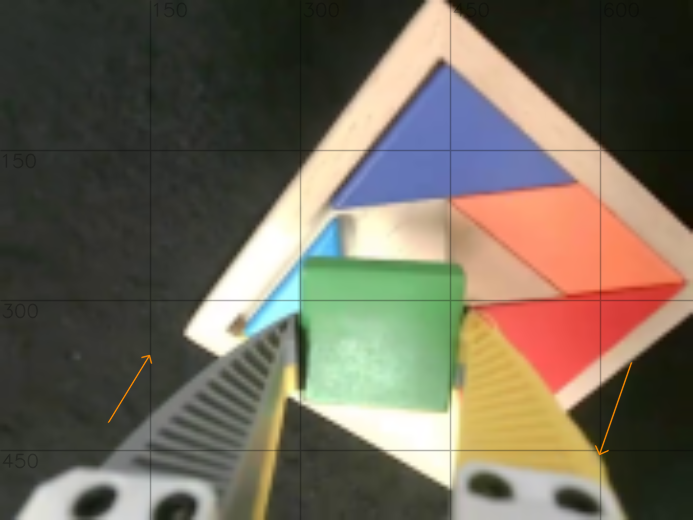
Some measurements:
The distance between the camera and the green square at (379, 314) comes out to 116 millimeters.
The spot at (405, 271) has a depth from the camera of 113 millimeters.
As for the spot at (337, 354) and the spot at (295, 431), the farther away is the spot at (295, 431).
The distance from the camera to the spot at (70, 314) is 156 millimeters.
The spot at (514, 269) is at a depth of 143 millimeters.
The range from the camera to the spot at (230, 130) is 130 millimeters.
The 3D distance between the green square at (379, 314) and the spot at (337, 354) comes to 15 millimeters.
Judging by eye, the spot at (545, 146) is 128 millimeters from the camera.
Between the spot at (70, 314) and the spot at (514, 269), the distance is 137 millimeters.
